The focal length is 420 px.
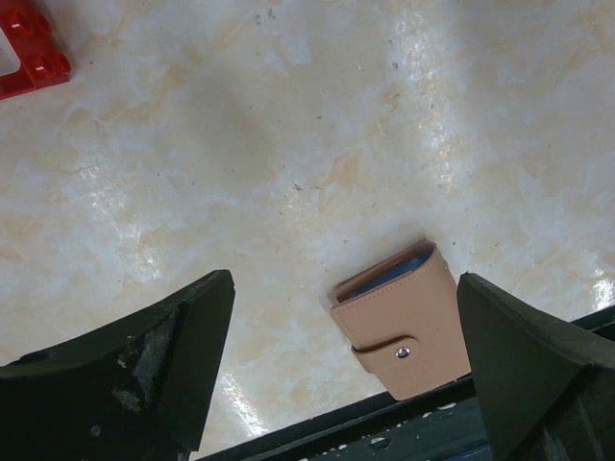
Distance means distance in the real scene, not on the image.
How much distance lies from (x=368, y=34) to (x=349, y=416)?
0.273 m

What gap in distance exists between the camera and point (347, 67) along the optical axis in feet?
0.697

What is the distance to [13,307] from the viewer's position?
251 mm

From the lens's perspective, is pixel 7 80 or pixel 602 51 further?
pixel 602 51

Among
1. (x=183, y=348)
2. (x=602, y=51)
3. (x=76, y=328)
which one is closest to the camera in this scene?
(x=183, y=348)

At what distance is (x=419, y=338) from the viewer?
26.8cm

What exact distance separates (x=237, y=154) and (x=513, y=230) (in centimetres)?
18.2

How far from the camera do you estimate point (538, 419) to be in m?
0.083

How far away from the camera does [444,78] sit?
0.219 metres

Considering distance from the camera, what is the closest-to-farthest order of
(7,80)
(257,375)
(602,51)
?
1. (7,80)
2. (602,51)
3. (257,375)

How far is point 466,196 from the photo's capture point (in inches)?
9.84

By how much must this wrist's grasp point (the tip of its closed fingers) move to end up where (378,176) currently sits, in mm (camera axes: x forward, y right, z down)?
(90, 29, -51)

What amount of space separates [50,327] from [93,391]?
22.4 cm

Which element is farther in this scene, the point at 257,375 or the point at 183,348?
the point at 257,375

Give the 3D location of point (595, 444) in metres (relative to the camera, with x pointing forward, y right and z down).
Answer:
(0.063, 0.047, 0.035)

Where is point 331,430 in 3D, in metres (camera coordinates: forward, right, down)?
(0.331, 0.019, 0.161)

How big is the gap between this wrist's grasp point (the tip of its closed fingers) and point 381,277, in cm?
11.5

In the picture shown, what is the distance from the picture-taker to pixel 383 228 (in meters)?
0.253

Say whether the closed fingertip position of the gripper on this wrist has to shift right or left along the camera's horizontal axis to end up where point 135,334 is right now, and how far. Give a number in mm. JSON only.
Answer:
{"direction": "left", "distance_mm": 49}

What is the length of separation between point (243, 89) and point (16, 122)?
109 mm

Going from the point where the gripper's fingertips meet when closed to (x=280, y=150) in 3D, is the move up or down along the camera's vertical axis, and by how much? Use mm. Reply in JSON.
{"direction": "up", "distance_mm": 63}

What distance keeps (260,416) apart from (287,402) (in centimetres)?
2.3

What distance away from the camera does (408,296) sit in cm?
25.1

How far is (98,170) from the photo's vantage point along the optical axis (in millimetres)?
223

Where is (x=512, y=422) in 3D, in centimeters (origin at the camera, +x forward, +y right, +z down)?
(9.6, 5.0, 4.6)

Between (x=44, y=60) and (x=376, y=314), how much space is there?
0.689 ft

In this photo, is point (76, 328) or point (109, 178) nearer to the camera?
point (109, 178)
